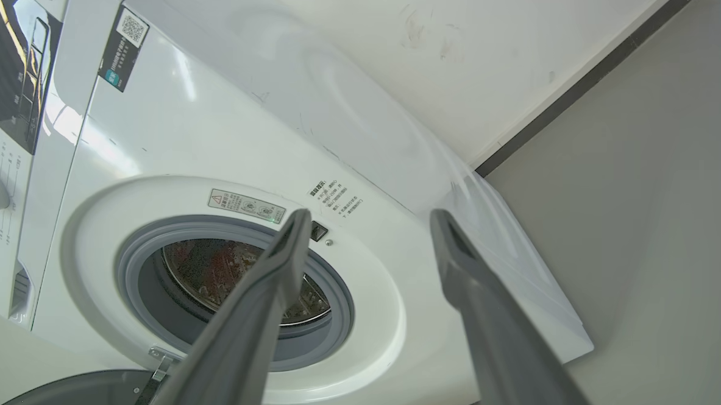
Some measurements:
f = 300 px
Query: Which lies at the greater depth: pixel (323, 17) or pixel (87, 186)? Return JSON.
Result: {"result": "pixel (323, 17)"}
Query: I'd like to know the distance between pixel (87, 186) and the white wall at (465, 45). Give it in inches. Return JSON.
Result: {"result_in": 31.7}
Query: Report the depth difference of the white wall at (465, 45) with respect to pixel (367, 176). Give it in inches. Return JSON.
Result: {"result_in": 17.9}
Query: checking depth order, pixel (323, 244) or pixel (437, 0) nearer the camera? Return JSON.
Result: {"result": "pixel (323, 244)"}
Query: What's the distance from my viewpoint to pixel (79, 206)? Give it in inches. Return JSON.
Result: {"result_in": 12.8}
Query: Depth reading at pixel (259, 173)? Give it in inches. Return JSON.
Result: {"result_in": 11.4}
